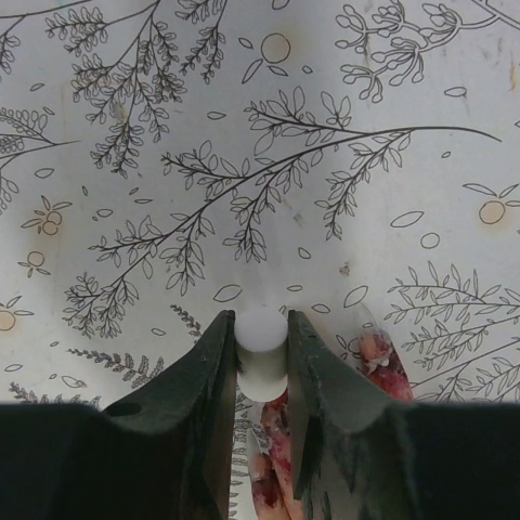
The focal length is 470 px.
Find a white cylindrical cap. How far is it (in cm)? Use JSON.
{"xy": [261, 325], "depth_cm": 13.1}
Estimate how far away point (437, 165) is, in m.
0.154
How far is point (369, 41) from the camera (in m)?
0.145
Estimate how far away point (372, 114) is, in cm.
15.0
